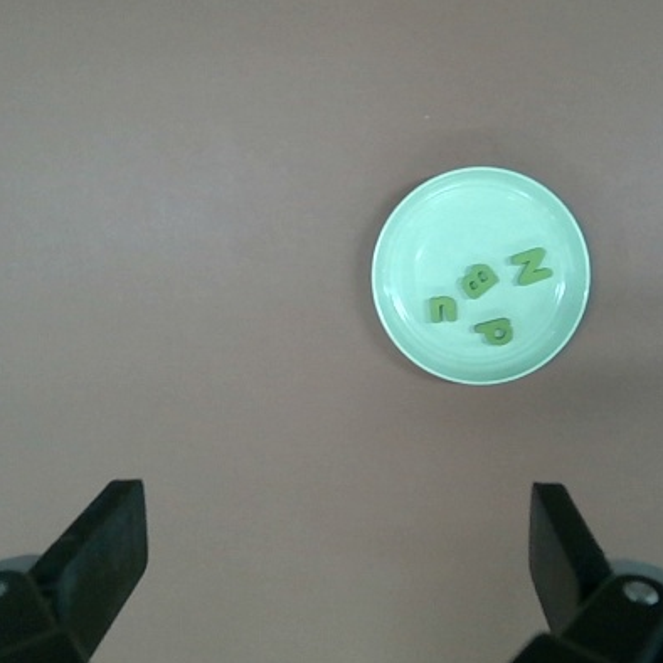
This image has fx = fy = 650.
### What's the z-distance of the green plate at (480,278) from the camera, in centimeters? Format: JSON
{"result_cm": 61.2}

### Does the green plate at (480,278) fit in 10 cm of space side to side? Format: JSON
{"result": false}

